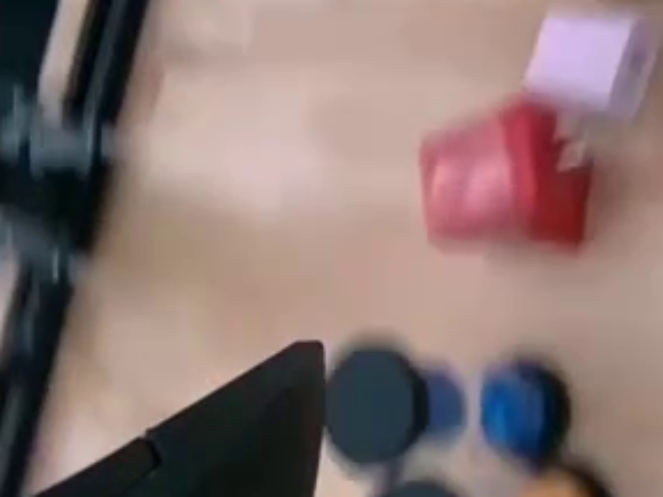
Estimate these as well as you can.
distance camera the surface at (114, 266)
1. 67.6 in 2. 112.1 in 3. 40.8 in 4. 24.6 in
4.

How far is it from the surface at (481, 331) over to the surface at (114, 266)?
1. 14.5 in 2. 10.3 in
1.

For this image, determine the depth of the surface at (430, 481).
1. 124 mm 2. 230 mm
2.

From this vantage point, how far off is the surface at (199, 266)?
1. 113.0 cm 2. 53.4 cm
2.

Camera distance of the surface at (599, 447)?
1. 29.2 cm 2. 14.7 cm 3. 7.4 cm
1.

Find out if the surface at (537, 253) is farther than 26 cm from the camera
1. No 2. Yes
2.

